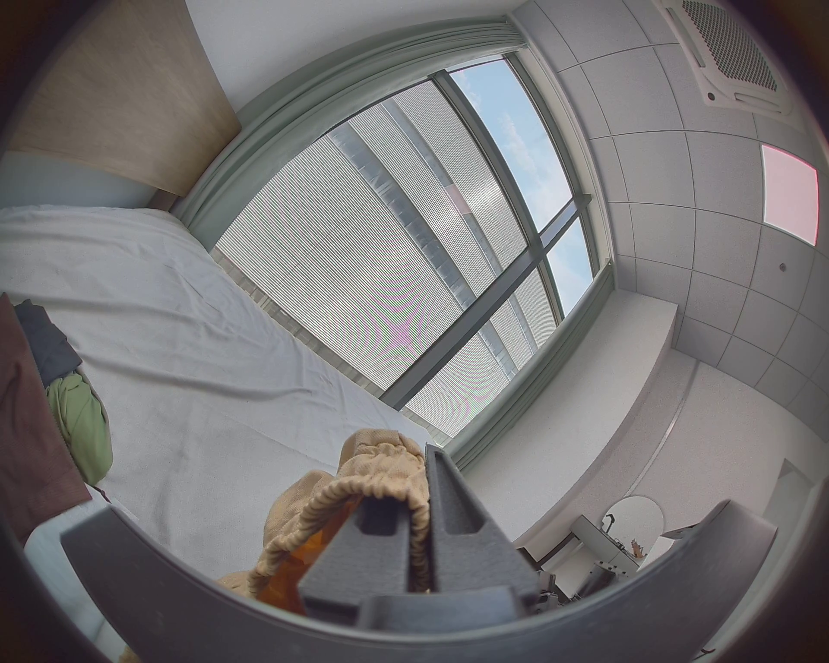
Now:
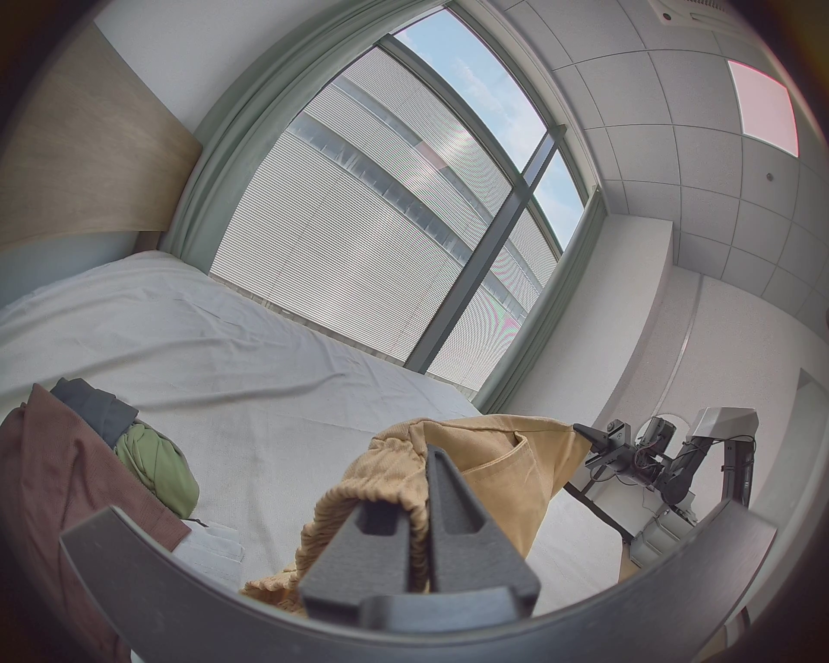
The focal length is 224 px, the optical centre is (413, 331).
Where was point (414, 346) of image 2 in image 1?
[396, 379]
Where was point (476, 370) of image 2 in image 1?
[455, 416]
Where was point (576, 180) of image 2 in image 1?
[591, 250]
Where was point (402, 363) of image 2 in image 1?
[380, 393]
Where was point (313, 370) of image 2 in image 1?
[279, 378]
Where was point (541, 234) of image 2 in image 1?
[546, 295]
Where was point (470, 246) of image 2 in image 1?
[476, 294]
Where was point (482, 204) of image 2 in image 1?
[496, 256]
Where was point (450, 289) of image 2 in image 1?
[445, 331]
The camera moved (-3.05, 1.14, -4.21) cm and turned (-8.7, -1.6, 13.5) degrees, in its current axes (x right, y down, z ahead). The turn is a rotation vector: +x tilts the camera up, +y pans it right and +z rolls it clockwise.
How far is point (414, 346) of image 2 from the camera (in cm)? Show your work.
In image 1: (396, 379)
Lens distortion: small
Corrected for the turn = (396, 379) rotated by (8.7, 1.6, -13.5) degrees = (410, 346)
Parallax in x = 410 - 414 = -4 px, too small to triangulate
Estimated depth: about 161.0 cm
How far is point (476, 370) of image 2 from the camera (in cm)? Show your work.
In image 1: (455, 416)
Lens distortion: small
Corrected for the turn = (455, 416) rotated by (8.7, 1.6, -13.5) degrees = (474, 367)
Parallax in y = 367 - 370 = -3 px, too small to triangulate
Estimated depth: about 187.5 cm
